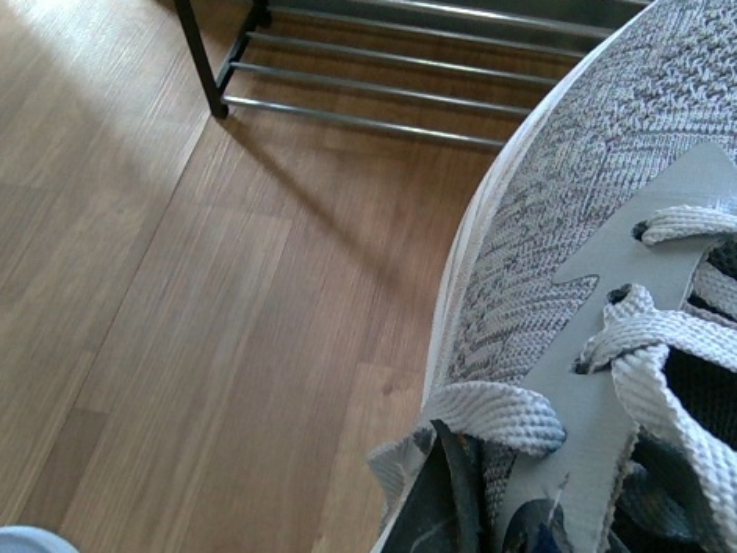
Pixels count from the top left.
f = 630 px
depth of the surface at (257, 531) relative to the surface at (736, 270), how much more
In meters, please. Answer: 0.436
What depth would a depth sensor at the camera report for the surface at (573, 431)? In meters, please. Answer: 0.073
Checking: how far is the surface at (611, 419) from my camera right now? In meters, please. Answer: 0.070
How far is the surface at (323, 469) from the surface at (573, 431)? In meters, please. Answer: 0.500
How far is the surface at (276, 544) from me, looking through this camera? In meters, please. Answer: 0.516
For this image, determine the depth of the surface at (97, 439). In meters, please. Answer: 0.568
the camera and the surface at (323, 469) less than 1 m apart? Answer yes or no. Answer: yes
